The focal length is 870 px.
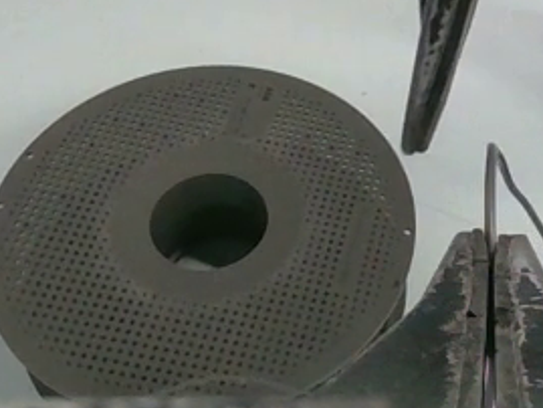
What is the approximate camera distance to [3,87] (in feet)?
1.907

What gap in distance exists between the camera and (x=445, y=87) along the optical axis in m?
0.161

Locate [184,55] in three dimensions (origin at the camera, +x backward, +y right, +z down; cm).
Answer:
(-59.0, -5.3, -9.7)

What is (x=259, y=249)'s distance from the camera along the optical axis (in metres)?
0.429

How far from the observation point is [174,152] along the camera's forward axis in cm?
46.3

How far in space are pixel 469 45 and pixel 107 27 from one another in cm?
23.9

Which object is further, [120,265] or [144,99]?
[144,99]

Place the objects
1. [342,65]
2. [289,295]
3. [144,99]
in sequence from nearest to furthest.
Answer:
[289,295]
[144,99]
[342,65]

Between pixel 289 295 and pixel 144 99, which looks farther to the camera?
pixel 144 99

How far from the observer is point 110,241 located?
1.432 feet

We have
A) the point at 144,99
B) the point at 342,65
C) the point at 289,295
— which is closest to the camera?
the point at 289,295

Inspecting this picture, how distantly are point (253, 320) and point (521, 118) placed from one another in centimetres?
24.3

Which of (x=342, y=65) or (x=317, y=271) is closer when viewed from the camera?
(x=317, y=271)

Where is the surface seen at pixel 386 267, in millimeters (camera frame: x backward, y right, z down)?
(-418, 55, 30)

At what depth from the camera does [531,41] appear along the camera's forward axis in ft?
1.921

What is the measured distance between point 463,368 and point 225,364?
31.8 cm

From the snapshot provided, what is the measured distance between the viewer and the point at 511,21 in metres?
0.598

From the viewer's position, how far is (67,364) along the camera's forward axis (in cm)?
40.5

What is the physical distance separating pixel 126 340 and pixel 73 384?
0.027 metres

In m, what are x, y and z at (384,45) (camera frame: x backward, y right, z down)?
(-0.588, 0.077, -0.108)

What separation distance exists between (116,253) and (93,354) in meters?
0.049

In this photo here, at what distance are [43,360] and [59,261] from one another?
48 mm

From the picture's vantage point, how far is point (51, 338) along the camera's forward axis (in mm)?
411
